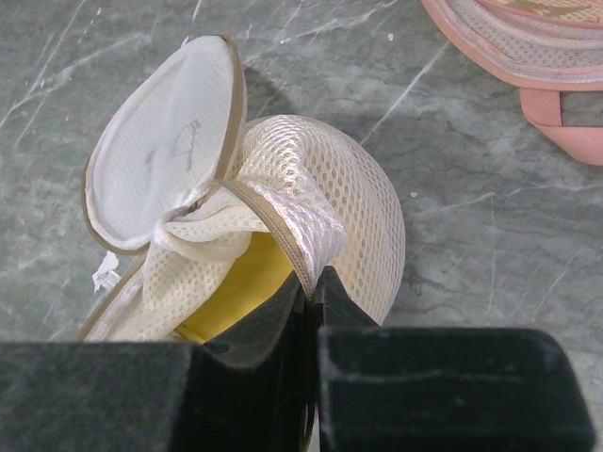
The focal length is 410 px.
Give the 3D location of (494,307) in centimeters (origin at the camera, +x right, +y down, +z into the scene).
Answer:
(11.1, 4.7, 22.7)

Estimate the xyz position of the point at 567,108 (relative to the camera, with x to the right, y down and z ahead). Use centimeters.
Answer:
(15.4, -6.8, 22.3)

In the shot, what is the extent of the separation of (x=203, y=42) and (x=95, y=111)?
136 millimetres

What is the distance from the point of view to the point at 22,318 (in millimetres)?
360

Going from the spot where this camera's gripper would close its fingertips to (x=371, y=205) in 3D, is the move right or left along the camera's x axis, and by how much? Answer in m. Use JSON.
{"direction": "right", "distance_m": 0.027}

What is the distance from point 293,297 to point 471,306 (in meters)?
0.162

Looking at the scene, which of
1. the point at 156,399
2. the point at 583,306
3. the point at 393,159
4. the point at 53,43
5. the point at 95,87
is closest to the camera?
the point at 156,399

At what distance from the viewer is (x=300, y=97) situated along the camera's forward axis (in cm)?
28.7

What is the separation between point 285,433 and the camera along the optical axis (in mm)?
73

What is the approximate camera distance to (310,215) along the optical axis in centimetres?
14.2

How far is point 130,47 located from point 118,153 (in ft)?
0.348

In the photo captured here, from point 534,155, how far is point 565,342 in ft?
0.348

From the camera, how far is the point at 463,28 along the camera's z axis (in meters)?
0.216

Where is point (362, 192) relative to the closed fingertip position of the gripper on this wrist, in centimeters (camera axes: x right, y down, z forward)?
(2.2, -3.3, 3.3)

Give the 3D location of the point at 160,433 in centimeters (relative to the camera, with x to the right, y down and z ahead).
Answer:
(-1.0, 1.5, 3.1)

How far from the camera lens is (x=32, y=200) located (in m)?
0.371

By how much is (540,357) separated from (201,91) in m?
0.267

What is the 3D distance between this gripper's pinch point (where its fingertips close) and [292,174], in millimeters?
40

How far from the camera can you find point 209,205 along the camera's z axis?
19.4 cm

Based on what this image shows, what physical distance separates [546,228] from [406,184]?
8.4 centimetres

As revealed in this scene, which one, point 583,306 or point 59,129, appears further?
point 59,129

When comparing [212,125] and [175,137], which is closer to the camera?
[212,125]

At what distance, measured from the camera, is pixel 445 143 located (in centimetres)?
24.7

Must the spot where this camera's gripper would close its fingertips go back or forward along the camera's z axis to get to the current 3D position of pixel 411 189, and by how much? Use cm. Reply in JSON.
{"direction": "forward", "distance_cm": 10.3}

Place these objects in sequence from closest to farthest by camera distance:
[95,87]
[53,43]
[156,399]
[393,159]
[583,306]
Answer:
[156,399] < [583,306] < [393,159] < [95,87] < [53,43]

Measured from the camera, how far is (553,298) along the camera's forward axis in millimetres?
216

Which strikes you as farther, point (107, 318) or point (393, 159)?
point (393, 159)
